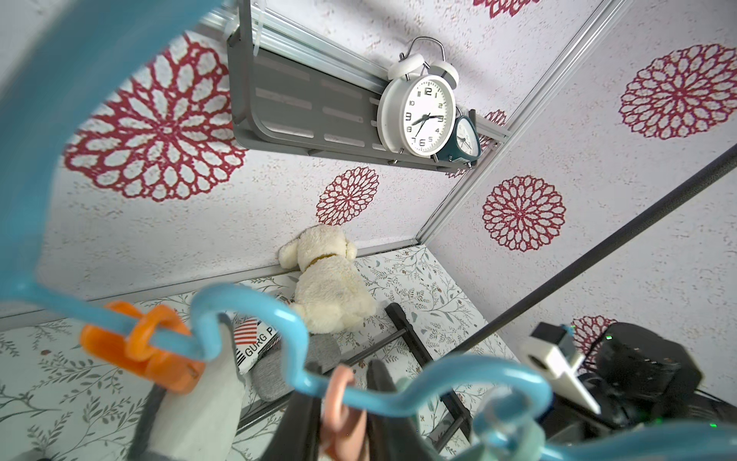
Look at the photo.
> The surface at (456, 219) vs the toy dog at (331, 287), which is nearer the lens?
the toy dog at (331, 287)
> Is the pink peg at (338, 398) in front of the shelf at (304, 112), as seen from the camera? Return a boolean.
true
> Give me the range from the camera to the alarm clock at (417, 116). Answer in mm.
Estimated at 377 mm.
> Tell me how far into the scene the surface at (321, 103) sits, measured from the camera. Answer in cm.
Its depth is about 33.5 cm.
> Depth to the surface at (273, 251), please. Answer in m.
Roughly 0.599 m.
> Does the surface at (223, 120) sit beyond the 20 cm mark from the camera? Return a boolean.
true
